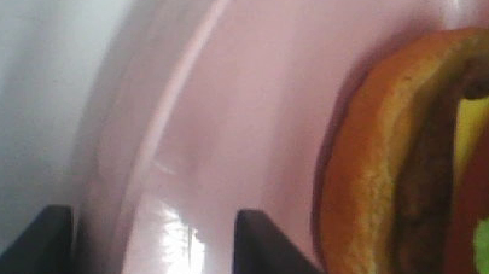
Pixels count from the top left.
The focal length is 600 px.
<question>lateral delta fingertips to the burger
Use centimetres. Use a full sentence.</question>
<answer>The lateral offset of the burger from the gripper fingertips is 6.7 centimeters right.</answer>
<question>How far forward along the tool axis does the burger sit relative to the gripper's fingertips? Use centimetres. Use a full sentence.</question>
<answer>The approach-axis offset between the TCP and the burger is 2.6 centimeters.</answer>
